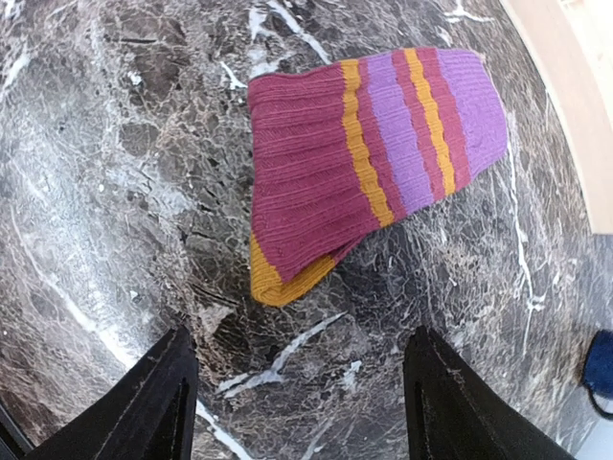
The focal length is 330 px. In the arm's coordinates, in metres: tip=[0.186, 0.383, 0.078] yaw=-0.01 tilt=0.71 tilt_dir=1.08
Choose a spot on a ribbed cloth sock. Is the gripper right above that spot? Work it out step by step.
Ribbed cloth sock: pixel (365, 141)
Spot straight below the gripper: (247, 299)
Gap right in the image ≈ 0.051 m
Gap up in the image ≈ 0.073 m
Image right, in the arm's axes = (cos(yaw), sin(yaw)) = (cos(-0.01), sin(-0.01)) = (1.000, -0.010)
Image up, in the arm's axes = (-sin(yaw), cos(yaw)) = (0.010, 1.000)
Move = gap right · image right + gap up · image up = 0.051 · (1.000, -0.010) + 0.073 · (0.010, 1.000) = (0.052, 0.072) m
New position = tip + move = (0.186, 0.383) + (0.052, 0.072) = (0.238, 0.455) m
Distance to move = √(0.052² + 0.072²) = 0.089 m
Lined up (within 0.02 m)? 0.089 ≥ 0.02, so no
